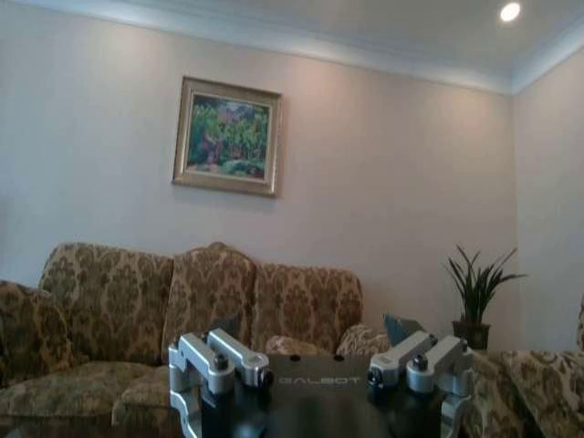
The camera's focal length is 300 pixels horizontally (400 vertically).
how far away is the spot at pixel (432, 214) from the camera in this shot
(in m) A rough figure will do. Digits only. 2.51
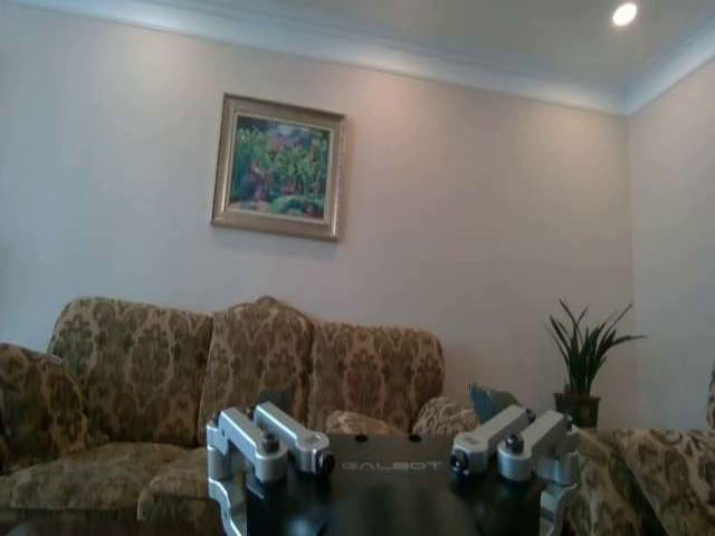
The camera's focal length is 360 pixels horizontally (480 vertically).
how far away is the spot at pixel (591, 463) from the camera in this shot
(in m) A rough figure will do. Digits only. 1.17
